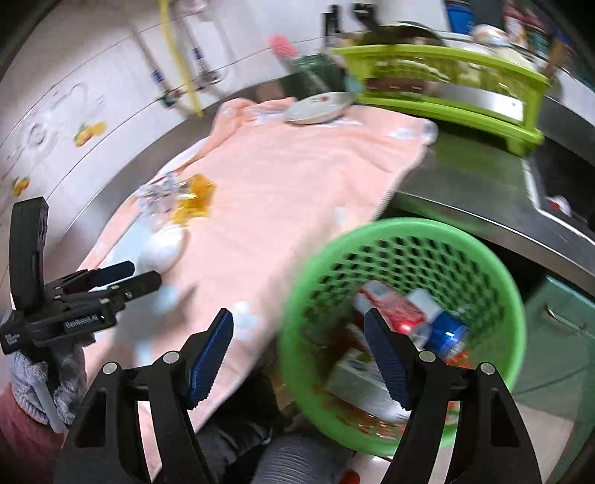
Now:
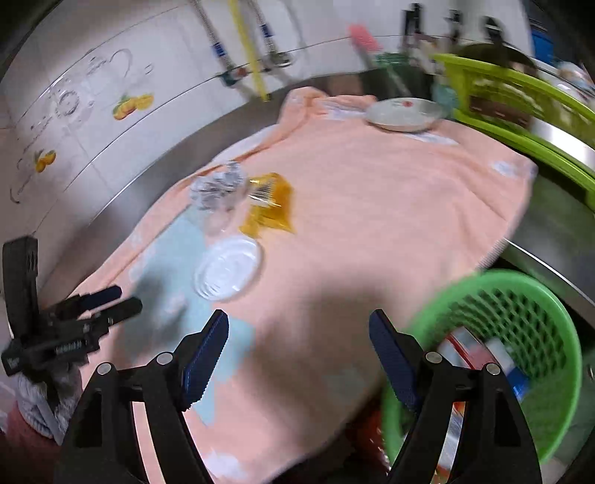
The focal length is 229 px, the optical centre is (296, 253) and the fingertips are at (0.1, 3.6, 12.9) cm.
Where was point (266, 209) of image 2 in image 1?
[188, 202]
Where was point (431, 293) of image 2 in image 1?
[314, 244]
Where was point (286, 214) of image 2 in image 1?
[205, 203]
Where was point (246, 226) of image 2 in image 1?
[176, 218]
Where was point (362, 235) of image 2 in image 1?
[258, 208]
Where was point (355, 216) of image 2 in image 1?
[257, 195]
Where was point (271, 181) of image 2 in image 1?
[191, 179]
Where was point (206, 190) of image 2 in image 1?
[148, 195]
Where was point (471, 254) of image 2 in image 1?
[359, 209]
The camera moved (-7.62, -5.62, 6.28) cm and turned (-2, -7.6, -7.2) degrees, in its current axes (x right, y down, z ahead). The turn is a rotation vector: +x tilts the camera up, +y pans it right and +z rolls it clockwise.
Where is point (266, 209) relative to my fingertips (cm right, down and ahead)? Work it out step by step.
In image 1: (188, 202)
Lens distortion: too large to triangulate
Estimated depth ~ 27.2 cm
Right of the camera = (x - centre x) * depth / focal length = (266 - 296) * 27.2 / 229 = -3.6 cm
Down from the camera = (y - centre y) * depth / focal length = (209 - 253) * 27.2 / 229 = -5.2 cm
Offset = (right, down, depth) - fingertips = (-3.6, -5.2, 27.2) - (0.1, 3.6, 12.9) = (-3.7, -8.8, 14.3) cm
Between the fingers? no
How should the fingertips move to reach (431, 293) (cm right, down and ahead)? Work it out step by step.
In image 1: (314, 244)
Lens distortion: too large to triangulate
Estimated depth ~ 20.1 cm
Right of the camera ~ 13.8 cm
Down from the camera ~ 4.1 cm
Offset = (right, down, depth) - fingertips = (13.8, 4.1, 20.1) - (0.1, 3.6, 12.9) = (13.7, 0.5, 7.2) cm
Between the fingers? no
